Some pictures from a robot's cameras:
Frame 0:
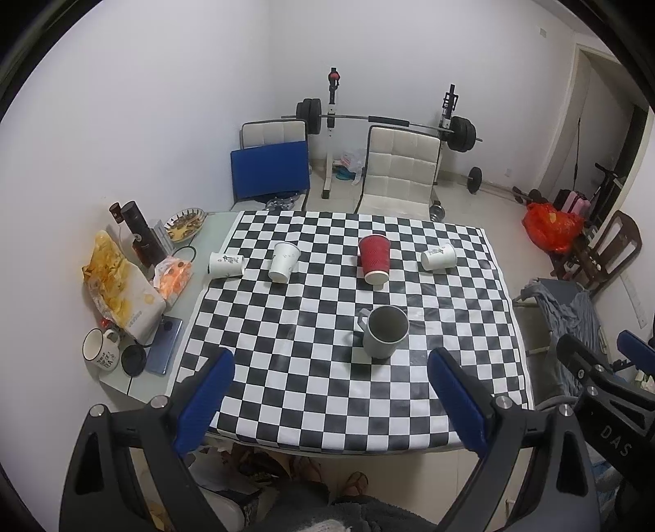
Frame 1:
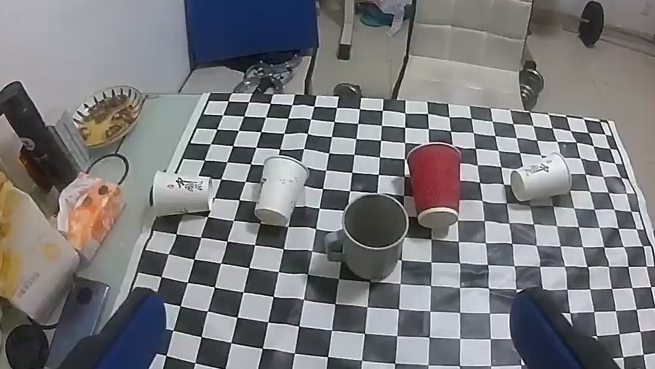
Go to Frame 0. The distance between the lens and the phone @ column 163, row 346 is 489 millimeters.
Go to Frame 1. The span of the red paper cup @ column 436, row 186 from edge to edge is 73 millimeters.
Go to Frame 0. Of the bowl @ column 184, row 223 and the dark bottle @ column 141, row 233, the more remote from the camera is the bowl.
